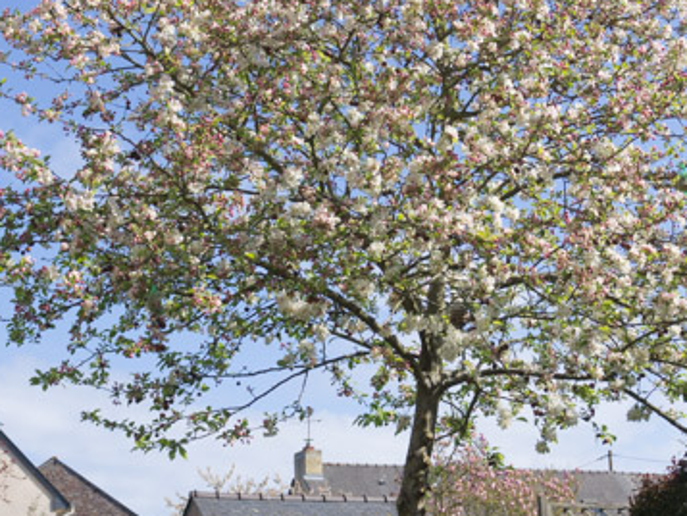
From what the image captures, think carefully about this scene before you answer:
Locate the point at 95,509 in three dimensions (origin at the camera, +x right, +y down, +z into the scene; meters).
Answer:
(-6.86, 6.94, 34.86)

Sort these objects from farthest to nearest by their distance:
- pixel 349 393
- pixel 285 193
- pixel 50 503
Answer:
pixel 50 503 > pixel 349 393 > pixel 285 193

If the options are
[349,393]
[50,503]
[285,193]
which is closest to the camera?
[285,193]

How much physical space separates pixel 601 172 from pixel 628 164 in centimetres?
20

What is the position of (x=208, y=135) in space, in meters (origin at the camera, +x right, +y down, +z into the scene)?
(-0.81, -0.74, 7.55)

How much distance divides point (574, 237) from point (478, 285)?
685mm

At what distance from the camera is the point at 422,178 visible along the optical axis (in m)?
7.34

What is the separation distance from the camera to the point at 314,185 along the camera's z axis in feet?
25.7

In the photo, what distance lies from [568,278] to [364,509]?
813 inches

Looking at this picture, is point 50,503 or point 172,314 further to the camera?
point 50,503

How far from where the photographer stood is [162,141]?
7.73 m

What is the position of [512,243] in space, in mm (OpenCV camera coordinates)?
(1058, -91, 7716)

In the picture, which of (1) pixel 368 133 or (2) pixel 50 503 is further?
(2) pixel 50 503

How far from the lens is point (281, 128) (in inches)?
308

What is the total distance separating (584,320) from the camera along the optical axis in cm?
758

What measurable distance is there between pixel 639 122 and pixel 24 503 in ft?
65.9

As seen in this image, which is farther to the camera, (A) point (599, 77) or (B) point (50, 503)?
(B) point (50, 503)

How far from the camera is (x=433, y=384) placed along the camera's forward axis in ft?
26.2

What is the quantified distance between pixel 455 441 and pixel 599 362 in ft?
6.50

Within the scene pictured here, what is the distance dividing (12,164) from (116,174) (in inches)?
24.6

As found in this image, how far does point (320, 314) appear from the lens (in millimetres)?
7699

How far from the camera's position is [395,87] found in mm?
7433

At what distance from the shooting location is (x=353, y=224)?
7.32 meters
